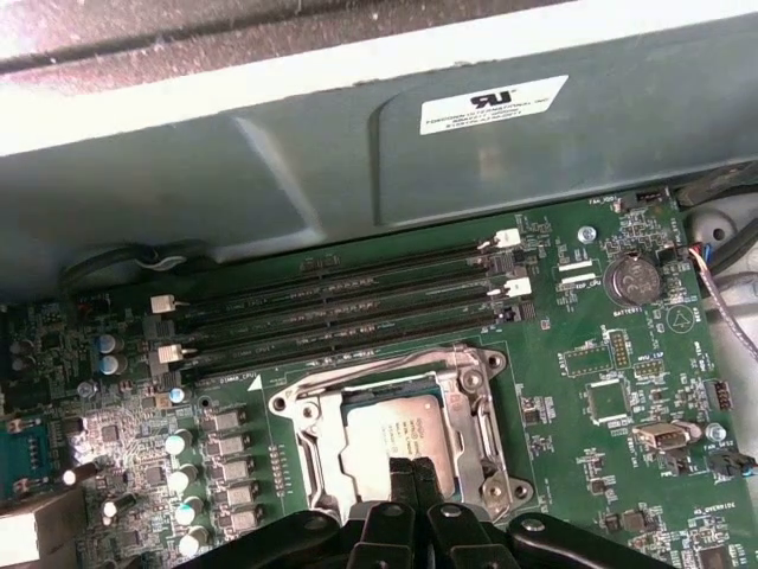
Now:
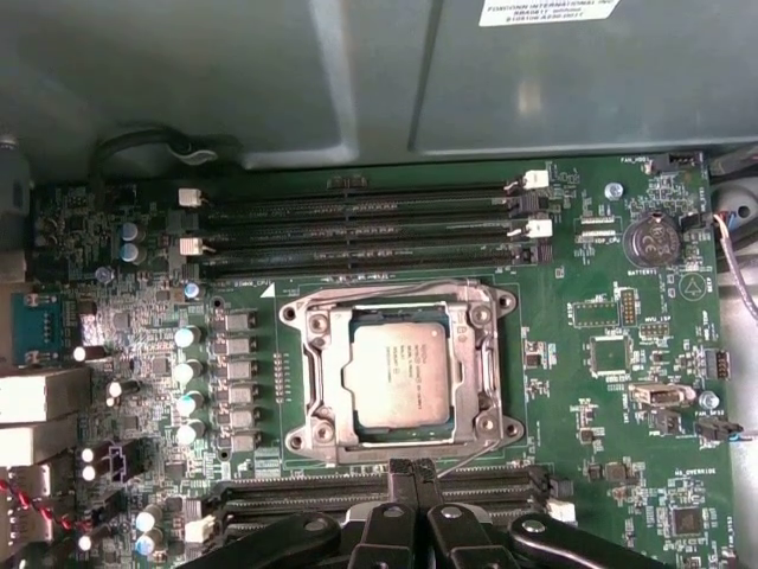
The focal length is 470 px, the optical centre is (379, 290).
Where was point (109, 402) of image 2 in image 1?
[106, 521]
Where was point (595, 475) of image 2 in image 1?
[613, 527]
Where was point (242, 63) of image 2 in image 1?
[191, 190]
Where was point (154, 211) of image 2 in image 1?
[130, 318]
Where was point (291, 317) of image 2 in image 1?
[282, 407]
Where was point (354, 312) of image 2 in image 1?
[344, 394]
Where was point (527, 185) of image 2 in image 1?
[499, 244]
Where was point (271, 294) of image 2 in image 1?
[258, 386]
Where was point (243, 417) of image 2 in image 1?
[244, 518]
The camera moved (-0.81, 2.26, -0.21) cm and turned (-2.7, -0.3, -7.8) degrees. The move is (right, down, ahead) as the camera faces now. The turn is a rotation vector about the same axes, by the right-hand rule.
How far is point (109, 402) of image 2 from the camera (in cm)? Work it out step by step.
Same point in image 1: (106, 521)
Lens distortion: small
Corrected for the turn = (106, 521) rotated by (2.7, 0.3, 7.8) degrees = (88, 456)
Disparity in y = 456 - 402 = 54 px
Pixels from centre = 456 - 290 = 166 px
Depth = (focal length * move down - pixels from centre * move ahead) / disparity = (470 * 2.26 - 166 * (-0.21)) / 54 = (1062.2 - (-34.86)) / 54 = 1097.06 / 54 = 20.3 cm
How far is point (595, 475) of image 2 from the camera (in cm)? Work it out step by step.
Same point in image 1: (613, 527)
Lens distortion: small
Corrected for the turn = (613, 527) rotated by (2.7, 0.3, 7.8) degrees = (578, 529)
Disparity in y = 529 - 475 = 54 px
Pixels from centre = 529 - 290 = 239 px
Depth = (focal length * move down - pixels from centre * move ahead) / disparity = (470 * 2.26 - 239 * (-0.21)) / 54 = (1062.2 - (-50.19)) / 54 = 1112.39 / 54 = 20.6 cm
